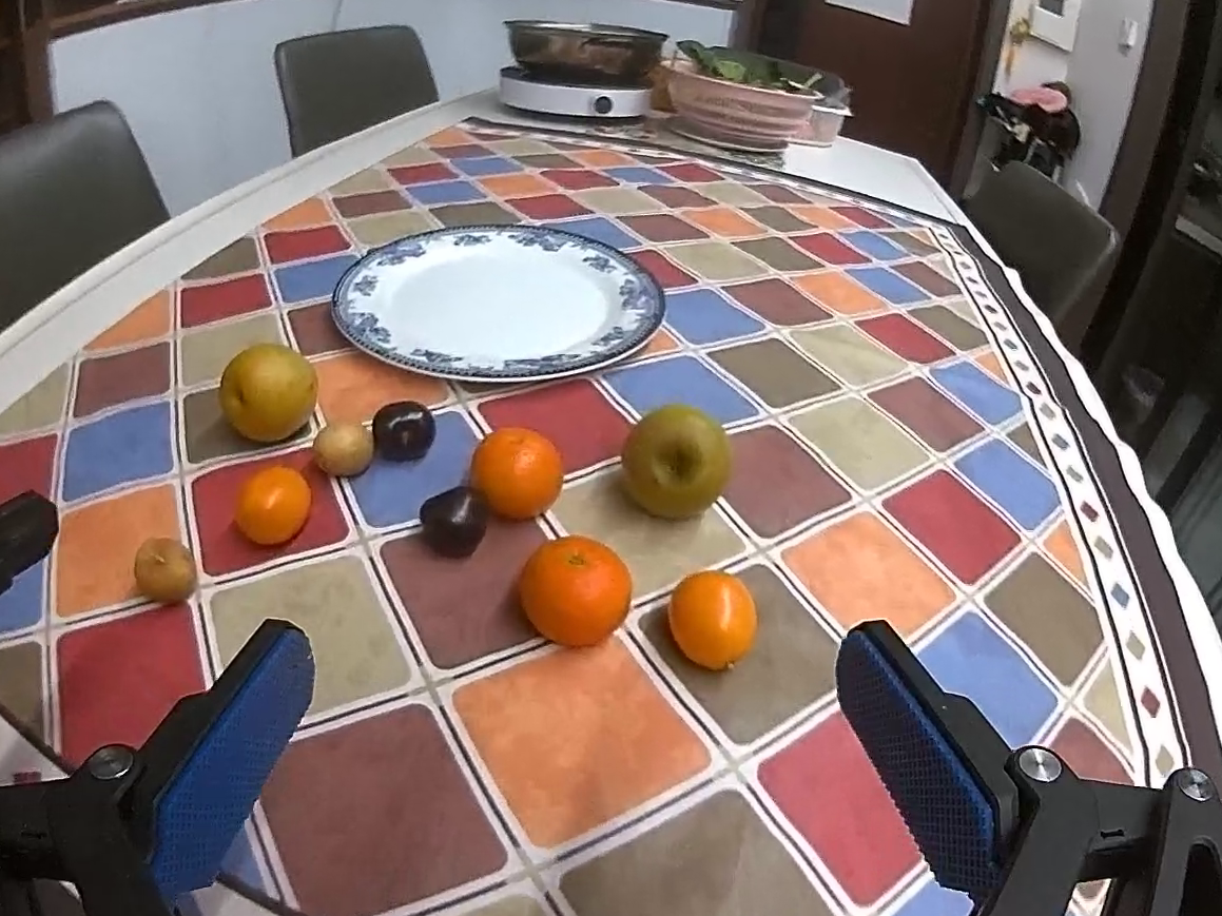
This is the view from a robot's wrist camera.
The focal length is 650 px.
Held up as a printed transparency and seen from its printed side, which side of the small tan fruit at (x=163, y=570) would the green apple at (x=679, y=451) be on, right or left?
right
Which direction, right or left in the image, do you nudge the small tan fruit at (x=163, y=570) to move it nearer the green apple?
right
